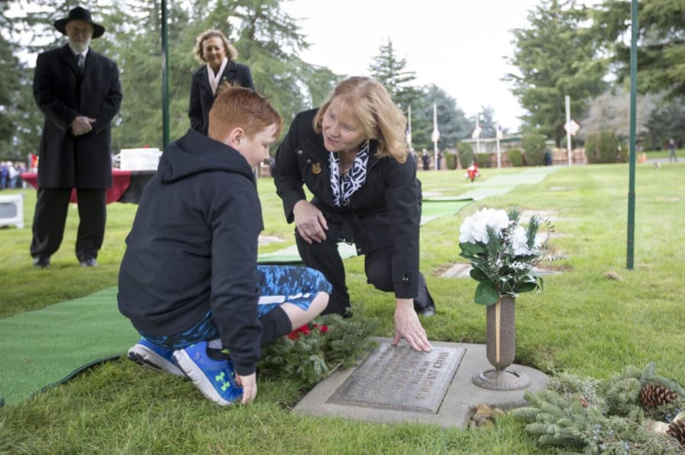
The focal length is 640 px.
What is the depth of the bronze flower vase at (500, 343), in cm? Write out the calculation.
Opposite edges: (501, 296), (517, 390)
Real size ≈ 35.4 cm
Size in the image = √((517 − 501)² + (390 − 296)²) = 95 px
Depth = focal length × real size ÷ size in the image = 640 × 35.4 ÷ 95 = 238.5 cm
